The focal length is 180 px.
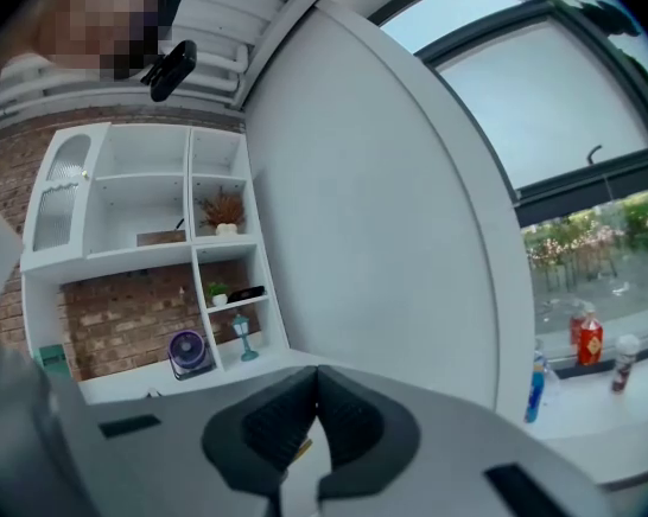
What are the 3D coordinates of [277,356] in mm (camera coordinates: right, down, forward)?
(-190, 396, 649)

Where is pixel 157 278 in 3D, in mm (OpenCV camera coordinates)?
(-813, 78, 677)

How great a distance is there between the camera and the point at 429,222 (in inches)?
17.97

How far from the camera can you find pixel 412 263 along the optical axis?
0.49m

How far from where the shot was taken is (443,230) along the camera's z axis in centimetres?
43.2

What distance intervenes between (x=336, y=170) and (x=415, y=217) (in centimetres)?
35.8

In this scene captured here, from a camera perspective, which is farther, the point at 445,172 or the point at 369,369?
the point at 369,369

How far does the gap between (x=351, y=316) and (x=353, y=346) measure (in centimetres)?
13.0

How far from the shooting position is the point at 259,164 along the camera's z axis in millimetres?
1082

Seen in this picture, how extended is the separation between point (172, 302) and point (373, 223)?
0.96 metres

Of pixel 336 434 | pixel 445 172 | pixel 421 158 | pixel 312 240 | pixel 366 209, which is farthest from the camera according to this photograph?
pixel 312 240

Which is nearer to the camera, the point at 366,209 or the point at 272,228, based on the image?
the point at 366,209

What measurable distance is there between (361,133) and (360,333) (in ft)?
2.40

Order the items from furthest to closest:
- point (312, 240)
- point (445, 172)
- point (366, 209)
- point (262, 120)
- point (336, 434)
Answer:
point (262, 120) → point (312, 240) → point (366, 209) → point (445, 172) → point (336, 434)

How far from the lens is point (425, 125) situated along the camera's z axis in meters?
0.43

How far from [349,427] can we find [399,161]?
2.018ft

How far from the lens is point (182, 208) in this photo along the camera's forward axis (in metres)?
0.78

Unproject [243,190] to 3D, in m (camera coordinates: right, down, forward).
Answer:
(-0.399, -0.350, 0.837)

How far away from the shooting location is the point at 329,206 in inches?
27.53

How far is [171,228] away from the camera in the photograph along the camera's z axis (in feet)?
2.37

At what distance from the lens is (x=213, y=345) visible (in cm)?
53.3

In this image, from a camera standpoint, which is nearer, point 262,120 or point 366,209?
point 366,209

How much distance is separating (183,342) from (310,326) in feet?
1.87
